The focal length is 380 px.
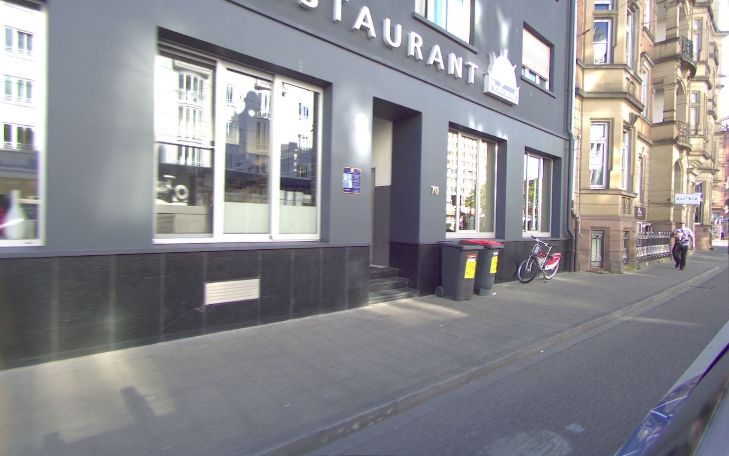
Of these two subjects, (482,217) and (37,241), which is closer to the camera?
(37,241)

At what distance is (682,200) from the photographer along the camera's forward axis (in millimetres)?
18050

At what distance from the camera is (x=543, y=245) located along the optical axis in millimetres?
9459

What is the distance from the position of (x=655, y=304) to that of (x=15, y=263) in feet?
33.5

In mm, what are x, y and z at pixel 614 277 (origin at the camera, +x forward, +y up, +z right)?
(10414, -1433, 7046)

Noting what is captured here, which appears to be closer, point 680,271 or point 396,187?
point 396,187

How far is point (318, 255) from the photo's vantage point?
18.0 ft

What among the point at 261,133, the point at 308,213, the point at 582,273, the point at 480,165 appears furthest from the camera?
the point at 582,273

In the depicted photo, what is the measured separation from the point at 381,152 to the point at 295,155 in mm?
2129

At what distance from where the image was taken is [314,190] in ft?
19.4

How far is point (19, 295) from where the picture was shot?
3.37m

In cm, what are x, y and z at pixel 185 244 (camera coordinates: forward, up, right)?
(447, -24, -207)

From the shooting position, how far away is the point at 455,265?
6.85 metres

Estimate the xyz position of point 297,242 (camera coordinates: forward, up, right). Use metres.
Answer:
(5.38, -0.26, -0.89)

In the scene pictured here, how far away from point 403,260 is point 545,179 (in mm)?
6928

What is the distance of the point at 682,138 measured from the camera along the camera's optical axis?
17.8 meters

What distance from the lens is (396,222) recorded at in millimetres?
7592

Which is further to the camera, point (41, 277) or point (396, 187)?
point (396, 187)

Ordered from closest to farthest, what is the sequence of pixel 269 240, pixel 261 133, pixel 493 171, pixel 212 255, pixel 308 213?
1. pixel 212 255
2. pixel 269 240
3. pixel 308 213
4. pixel 261 133
5. pixel 493 171

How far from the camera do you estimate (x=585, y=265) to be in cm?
1205

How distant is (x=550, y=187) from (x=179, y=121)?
1043 centimetres

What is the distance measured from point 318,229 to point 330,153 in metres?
1.14

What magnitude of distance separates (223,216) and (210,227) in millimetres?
220
